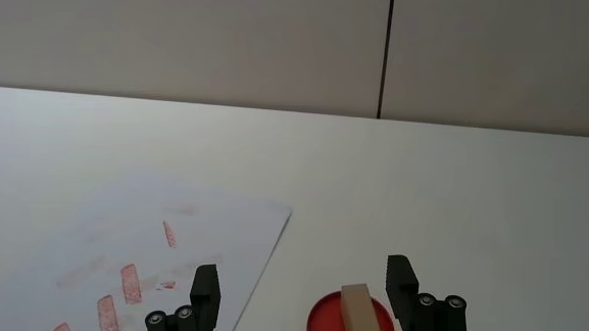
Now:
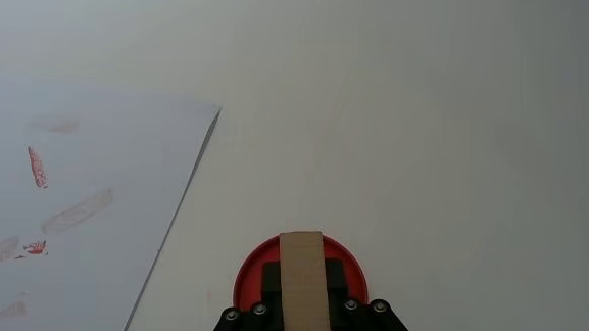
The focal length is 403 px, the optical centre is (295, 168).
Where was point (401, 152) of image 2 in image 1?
[415, 248]
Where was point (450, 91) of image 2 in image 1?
[451, 211]
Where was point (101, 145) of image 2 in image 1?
[213, 224]
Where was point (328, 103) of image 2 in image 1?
[366, 211]
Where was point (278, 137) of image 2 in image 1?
[332, 230]
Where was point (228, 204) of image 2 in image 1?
[297, 270]
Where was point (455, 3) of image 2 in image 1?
[457, 153]
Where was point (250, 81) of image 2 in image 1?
[314, 192]
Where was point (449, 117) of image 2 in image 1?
[449, 228]
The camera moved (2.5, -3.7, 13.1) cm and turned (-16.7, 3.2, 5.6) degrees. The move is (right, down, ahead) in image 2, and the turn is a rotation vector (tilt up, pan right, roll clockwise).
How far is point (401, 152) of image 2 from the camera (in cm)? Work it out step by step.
In image 1: (415, 248)
Lens distortion: small
Corrected for the turn = (415, 248) rotated by (16.7, -3.2, -5.6) degrees = (391, 119)
Disparity in y = 119 − 152 = -33 px
Pixels from centre = 119 − 168 = -49 px
Depth = (focal length × move down − pixels from centre × move ahead) ÷ disparity = (403 × (-3.7) − (-49) × 13.1) ÷ (-33) = (-1491.1 − (-641.9)) ÷ (-33) = -849.2 ÷ (-33) = 25.7 cm
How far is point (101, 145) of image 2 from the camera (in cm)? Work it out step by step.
In image 1: (213, 224)
Lens distortion: small
Corrected for the turn = (213, 224) rotated by (16.7, -3.2, -5.6) degrees = (189, 115)
Disparity in x = 189 − 101 = 88 px
Pixels from centre = 189 − 295 = -106 px
Depth = (focal length × move right − pixels from centre × move ahead) ÷ disparity = (403 × 2.5 − (-106) × 13.1) ÷ 88 = (1007.5 − (-1388.6)) ÷ 88 = 2396.1 ÷ 88 = 27.2 cm
